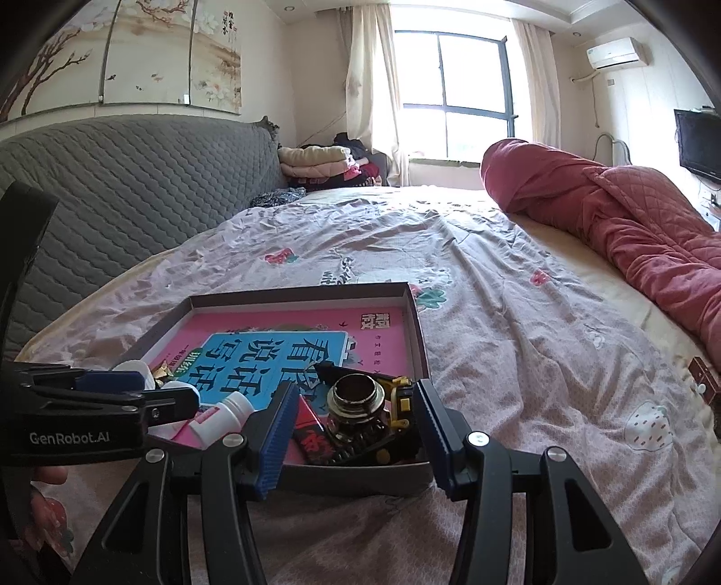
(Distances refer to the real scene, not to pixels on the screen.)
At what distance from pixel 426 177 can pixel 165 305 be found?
2.769m

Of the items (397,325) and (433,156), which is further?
(433,156)

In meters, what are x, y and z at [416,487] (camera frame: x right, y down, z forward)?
(0.032, 0.095, 0.128)

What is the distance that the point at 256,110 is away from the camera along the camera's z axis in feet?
5.352

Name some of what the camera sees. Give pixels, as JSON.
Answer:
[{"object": "bright window", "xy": [455, 93]}, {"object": "grey quilted headboard", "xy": [135, 180]}]

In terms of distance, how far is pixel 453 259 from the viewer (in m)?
0.462

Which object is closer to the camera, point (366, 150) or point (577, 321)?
point (577, 321)

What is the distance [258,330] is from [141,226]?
748 millimetres

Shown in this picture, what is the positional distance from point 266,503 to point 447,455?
0.126 meters

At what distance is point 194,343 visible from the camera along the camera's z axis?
0.290m

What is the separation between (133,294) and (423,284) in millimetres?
560

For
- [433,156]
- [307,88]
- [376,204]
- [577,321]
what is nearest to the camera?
[577,321]

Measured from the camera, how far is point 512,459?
0.225 feet

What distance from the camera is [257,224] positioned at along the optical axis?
770 millimetres

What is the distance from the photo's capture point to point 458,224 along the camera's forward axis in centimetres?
67.4

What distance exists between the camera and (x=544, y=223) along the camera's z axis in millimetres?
766

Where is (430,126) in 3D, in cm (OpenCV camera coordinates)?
(89.0, -231.3, 272.8)

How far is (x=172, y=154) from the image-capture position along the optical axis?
757mm
